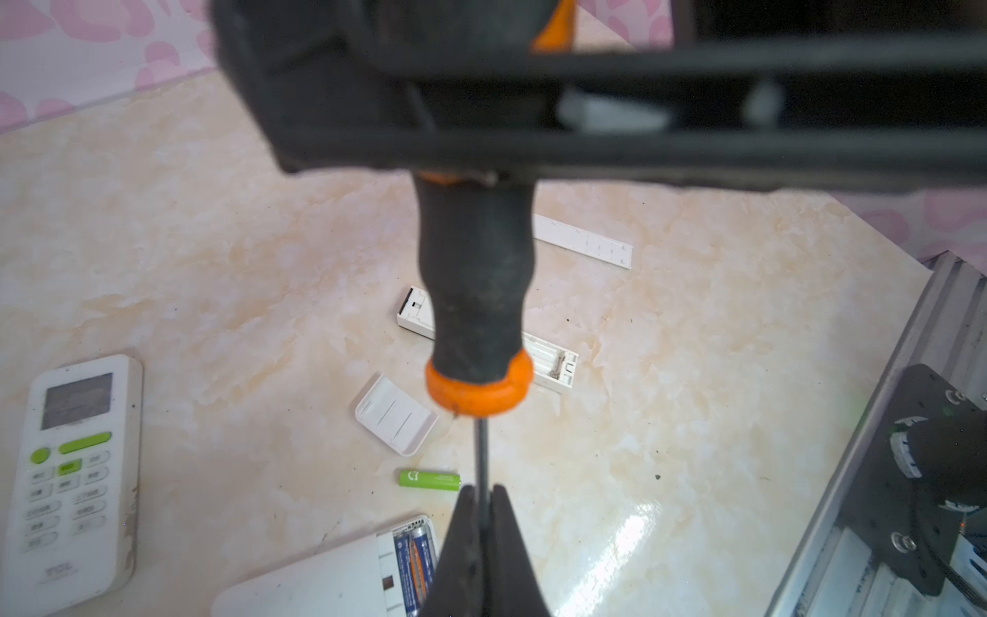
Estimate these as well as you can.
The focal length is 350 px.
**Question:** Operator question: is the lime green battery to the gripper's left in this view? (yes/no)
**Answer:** Yes.

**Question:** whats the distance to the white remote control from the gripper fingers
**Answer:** Approximately 10.9 inches.

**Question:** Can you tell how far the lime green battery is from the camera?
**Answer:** Approximately 9.6 inches.

